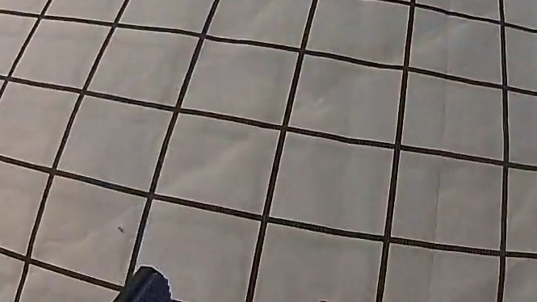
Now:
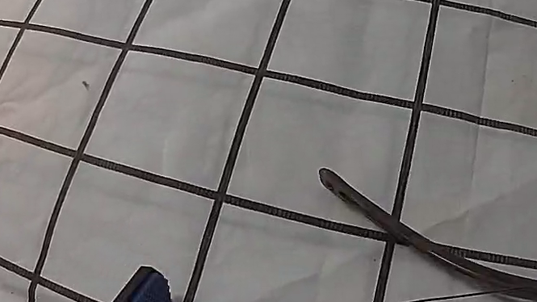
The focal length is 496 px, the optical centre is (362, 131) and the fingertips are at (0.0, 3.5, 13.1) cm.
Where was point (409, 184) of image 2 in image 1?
[384, 299]
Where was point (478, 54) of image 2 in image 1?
[431, 192]
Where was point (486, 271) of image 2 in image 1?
out of view
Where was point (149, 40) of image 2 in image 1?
[168, 190]
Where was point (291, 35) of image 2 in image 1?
[285, 183]
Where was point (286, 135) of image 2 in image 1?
[290, 268]
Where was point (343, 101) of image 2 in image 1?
[331, 239]
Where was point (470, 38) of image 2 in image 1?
[425, 179]
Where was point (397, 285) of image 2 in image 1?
out of view
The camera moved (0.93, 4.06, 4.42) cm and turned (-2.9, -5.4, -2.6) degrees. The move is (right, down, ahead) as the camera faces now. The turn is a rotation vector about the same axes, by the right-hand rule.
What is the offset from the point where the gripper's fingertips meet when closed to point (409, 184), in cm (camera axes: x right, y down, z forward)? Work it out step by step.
Same point in image 1: (384, 299)
Lens distortion: too large to triangulate
Estimated depth ≈ 13.6 cm
Right of the camera = (x − centre x) × depth / focal length = (409 − 362) × 13.6 / 496 = 1.3 cm
Down from the camera = (y − centre y) × depth / focal length = (184 − 131) × 13.6 / 496 = 1.5 cm
Offset = (right, down, depth) − fingertips = (1.3, 1.5, 13.6) − (0.0, 3.5, 13.1) = (1.3, -2.0, 0.5) cm
Between the fingers? maybe
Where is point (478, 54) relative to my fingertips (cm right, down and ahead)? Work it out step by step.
Same point in image 1: (431, 192)
Lens distortion: small
With the camera's turn undone = (431, 192) rotated by (2.9, 5.4, 2.6) degrees = (477, 172)
Parallax in y = 172 − 54 = 118 px
Pixels from centre = 172 − 131 = 41 px
Depth = (focal length × move down − pixels from centre × move ahead) / parallax = (496 × 4.06 − 41 × 4.42) / 118 = (2013.76 − 181.22) / 118 = 1832.54 / 118 = 15.5 cm
Right of the camera = (x − centre x) × depth / focal length = (478 − 362) × 15.5 / 496 = 3.6 cm
Down from the camera = (y − centre y) × depth / focal length = (54 − 131) × 15.5 / 496 = -2.4 cm
Offset = (right, down, depth) − fingertips = (3.6, -2.4, 15.5) − (0.0, 3.5, 13.1) = (3.6, -5.9, 2.4) cm
Between the fingers? no
